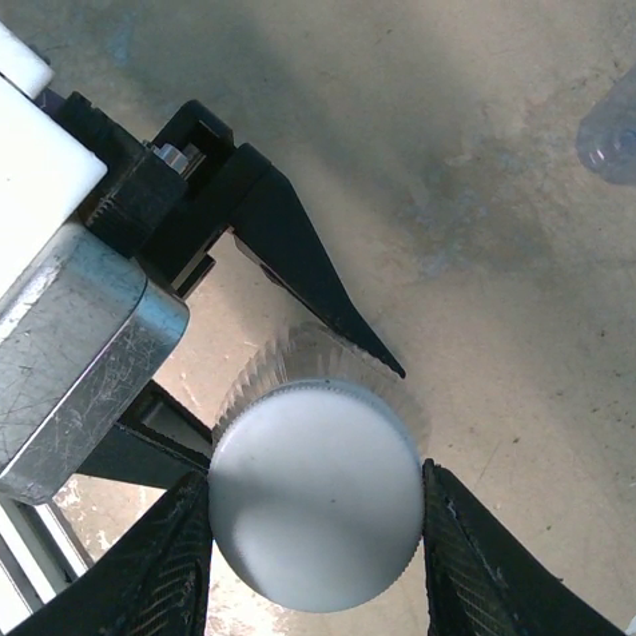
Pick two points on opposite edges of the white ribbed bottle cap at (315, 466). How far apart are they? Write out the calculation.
Actual size ≈ 4.0 cm
Edges: (315, 381), (315, 611)
Size in pixels = 611 - 381 = 230 px
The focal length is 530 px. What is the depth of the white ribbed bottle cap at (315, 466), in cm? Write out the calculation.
Depth = focal length * actual size / size in pixels = 530 * 4.0 / 230 = 9.2 cm
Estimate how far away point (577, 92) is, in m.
0.295
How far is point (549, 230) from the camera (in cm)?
29.3
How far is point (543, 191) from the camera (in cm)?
29.4
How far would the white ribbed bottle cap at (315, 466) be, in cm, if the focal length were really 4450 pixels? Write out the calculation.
Depth = focal length * actual size / size in pixels = 4450 * 4.0 / 230 = 77.4 cm
